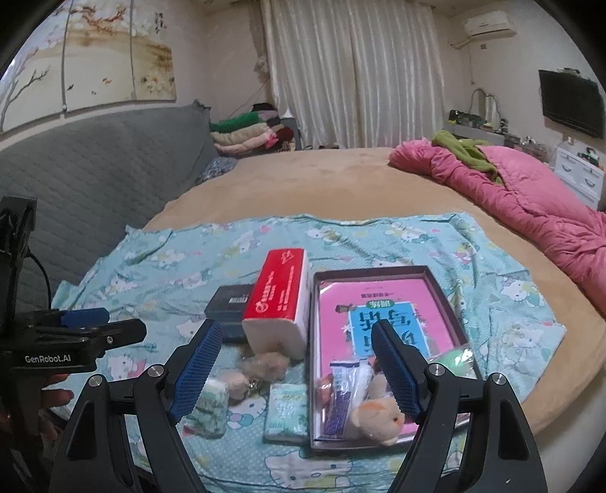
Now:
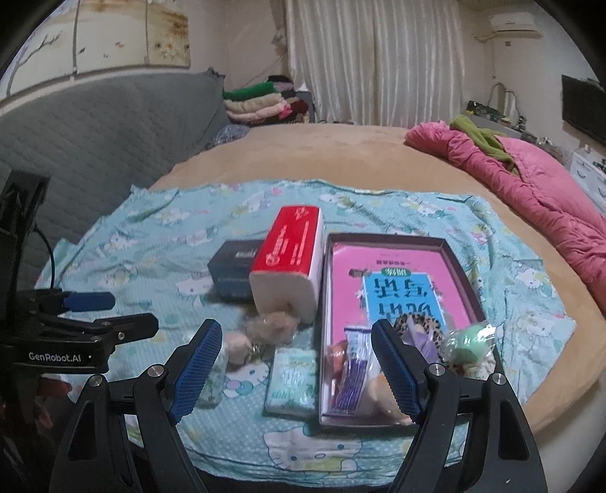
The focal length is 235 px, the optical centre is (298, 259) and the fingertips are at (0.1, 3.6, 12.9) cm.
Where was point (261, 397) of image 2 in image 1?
[260, 427]
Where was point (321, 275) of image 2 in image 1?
[309, 314]
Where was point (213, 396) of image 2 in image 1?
[218, 428]
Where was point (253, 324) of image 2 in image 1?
[249, 364]
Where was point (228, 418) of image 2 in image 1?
[233, 447]
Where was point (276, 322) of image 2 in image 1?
[269, 362]
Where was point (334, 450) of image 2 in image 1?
[328, 469]
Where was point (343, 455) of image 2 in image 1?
[336, 473]
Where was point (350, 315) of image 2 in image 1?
[336, 349]
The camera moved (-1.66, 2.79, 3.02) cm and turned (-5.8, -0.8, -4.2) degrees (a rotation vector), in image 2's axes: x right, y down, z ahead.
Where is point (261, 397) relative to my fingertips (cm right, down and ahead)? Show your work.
Same point in image 1: (260, 427)
Lens distortion: too large to triangulate
Estimated depth ≈ 22.7 cm
Right of the camera ≈ -4.2 cm
Down from the camera ≈ 15.3 cm
From the fingertips = (right, down, depth) - fingertips = (-4.2, 15.3, 22.7) - (0.1, 3.6, 12.9) = (-4.3, 11.7, 9.8) cm
Between the fingers? no
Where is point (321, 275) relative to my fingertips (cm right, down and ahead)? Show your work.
Same point in image 1: (309, 314)
Lens distortion: too large to triangulate
Estimated depth ≈ 33.3 cm
Right of the camera = (x - centre x) · depth / focal length = (321 - 298) · 33.3 / 235 = 3.3 cm
Down from the camera = (y - centre y) · depth / focal length = (275 - 259) · 33.3 / 235 = 2.3 cm
From the fingertips = (right, down, depth) - fingertips = (3.3, 2.3, 33.3) - (0.1, 3.6, 12.9) = (3.2, -1.3, 20.4) cm
Between the fingers? no
